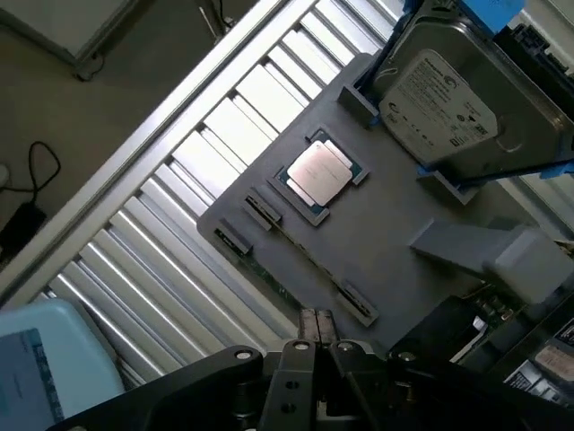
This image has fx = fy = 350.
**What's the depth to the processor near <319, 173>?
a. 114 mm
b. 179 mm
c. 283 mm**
c. 283 mm

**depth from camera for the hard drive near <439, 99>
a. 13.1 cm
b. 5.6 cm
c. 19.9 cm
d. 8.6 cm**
c. 19.9 cm

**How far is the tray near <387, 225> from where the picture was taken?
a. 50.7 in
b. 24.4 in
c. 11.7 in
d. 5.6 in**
c. 11.7 in

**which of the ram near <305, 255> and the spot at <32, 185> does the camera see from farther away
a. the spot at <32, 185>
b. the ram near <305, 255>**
a. the spot at <32, 185>

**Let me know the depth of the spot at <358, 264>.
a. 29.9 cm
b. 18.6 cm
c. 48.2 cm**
a. 29.9 cm

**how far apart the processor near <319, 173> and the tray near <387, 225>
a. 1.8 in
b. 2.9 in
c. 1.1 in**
b. 2.9 in

